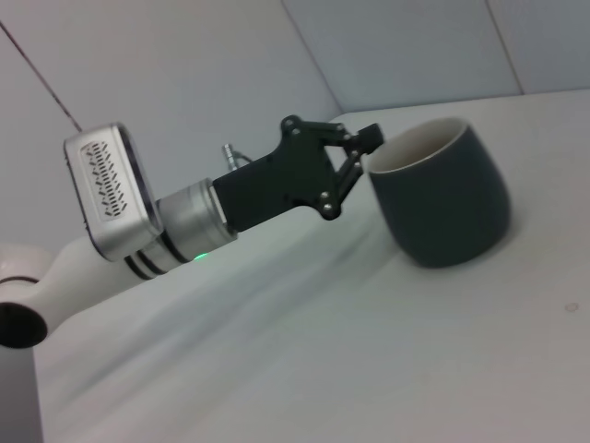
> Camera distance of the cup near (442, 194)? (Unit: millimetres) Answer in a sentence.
The cup near (442, 194) has a depth from the camera of 382 millimetres.
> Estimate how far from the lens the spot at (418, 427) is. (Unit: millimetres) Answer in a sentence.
From the viewpoint of this photo, the spot at (418, 427) is 302 millimetres away.
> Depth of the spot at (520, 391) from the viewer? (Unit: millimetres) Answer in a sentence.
Seen from the camera, the spot at (520, 391) lies at a depth of 289 millimetres.
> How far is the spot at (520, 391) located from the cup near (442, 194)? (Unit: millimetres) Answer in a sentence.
The direct distance between the spot at (520, 391) and the cup near (442, 194) works out to 142 millimetres.
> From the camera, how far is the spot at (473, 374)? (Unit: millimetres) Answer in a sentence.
The estimated depth of the spot at (473, 374) from the camera is 315 millimetres.
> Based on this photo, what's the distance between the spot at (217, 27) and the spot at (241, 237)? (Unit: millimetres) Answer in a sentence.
From the spot at (217, 27) to the spot at (241, 237) it is 344 millimetres.
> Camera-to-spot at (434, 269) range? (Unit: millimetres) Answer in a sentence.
Measured from the camera, the spot at (434, 269) is 420 millimetres away.
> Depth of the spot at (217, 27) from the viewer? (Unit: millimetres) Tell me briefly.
The depth of the spot at (217, 27) is 834 millimetres.
